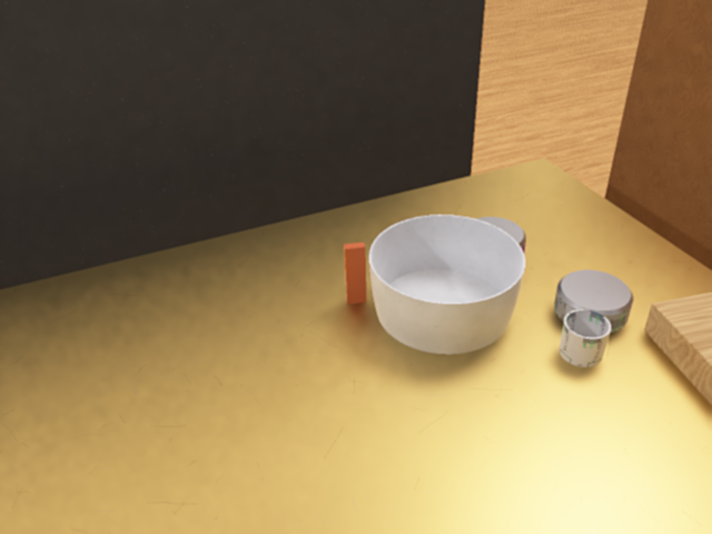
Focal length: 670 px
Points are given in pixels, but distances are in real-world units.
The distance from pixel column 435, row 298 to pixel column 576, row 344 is 0.182 metres.
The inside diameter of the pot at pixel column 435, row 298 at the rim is 0.173 metres.
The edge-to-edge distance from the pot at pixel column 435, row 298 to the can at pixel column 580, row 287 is 0.046 metres.
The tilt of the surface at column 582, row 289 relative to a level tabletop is 0 deg.
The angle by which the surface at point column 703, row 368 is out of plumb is 0 deg.
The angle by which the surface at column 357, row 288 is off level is 90 deg.
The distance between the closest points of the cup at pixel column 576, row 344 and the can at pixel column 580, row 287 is 0.007 metres.
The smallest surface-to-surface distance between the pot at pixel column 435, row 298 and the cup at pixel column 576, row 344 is 0.055 metres.
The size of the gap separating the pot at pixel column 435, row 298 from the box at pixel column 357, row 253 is 0.005 metres.
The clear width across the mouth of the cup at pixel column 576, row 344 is 0.045 metres.
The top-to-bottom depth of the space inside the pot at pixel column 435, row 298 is 0.076 metres.
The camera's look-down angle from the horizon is 36 deg.
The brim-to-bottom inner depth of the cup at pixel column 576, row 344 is 0.036 metres.
